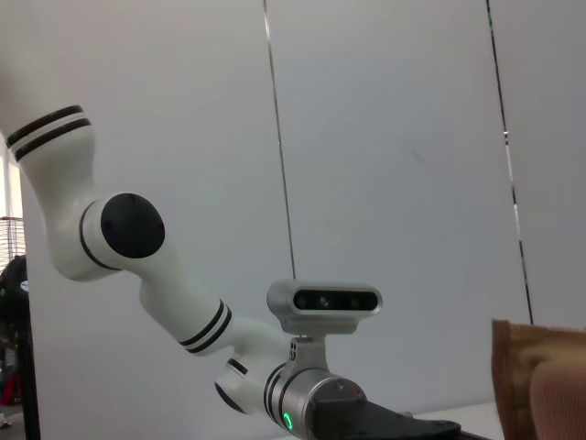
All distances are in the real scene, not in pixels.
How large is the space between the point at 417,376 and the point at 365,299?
459 millimetres

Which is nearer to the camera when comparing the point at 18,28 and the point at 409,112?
the point at 18,28

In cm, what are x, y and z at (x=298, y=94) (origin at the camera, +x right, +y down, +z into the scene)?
(0.0, -20.7, 90.9)

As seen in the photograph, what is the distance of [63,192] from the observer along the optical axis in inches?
18.89

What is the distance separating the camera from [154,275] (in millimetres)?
500

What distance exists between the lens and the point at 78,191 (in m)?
0.485

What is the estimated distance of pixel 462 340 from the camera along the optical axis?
92.9cm

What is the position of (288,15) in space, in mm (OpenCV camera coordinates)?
(-17, -337, 913)

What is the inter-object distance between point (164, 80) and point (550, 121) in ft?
2.042

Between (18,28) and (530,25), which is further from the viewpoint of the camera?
(530,25)

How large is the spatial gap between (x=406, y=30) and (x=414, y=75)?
7.8 cm

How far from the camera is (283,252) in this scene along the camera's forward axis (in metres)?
0.883

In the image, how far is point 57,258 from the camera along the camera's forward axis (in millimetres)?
488

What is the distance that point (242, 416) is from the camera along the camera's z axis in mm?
857

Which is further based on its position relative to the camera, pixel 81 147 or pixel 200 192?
pixel 200 192

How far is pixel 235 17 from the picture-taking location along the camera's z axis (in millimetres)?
896

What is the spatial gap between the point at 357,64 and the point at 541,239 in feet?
1.385
